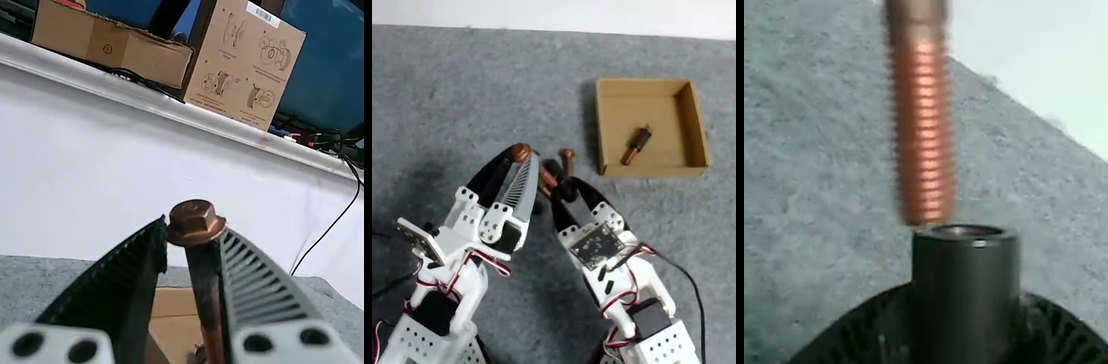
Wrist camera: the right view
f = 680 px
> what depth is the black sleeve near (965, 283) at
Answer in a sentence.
The black sleeve near (965, 283) lies at roughly 10.4 cm from the camera.
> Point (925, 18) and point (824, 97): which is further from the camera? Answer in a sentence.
In terms of distance to the camera, between point (925, 18) and point (824, 97) the larger belongs to point (824, 97).
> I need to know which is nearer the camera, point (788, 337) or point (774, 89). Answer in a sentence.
For point (788, 337) versus point (774, 89), closer to the camera is point (788, 337).
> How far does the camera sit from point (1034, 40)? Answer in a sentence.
In camera coordinates, point (1034, 40) has a depth of 47.3 cm.
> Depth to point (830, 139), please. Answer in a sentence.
Point (830, 139) appears at a camera distance of 37.1 cm.
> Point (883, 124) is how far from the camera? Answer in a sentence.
In this image, the depth of point (883, 124) is roughly 40.2 cm.
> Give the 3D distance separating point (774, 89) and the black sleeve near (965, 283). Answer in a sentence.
Going straight from point (774, 89) to the black sleeve near (965, 283) covers 30.7 cm.
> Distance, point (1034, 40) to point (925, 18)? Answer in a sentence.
The distance from point (1034, 40) to point (925, 18) is 38.2 cm.
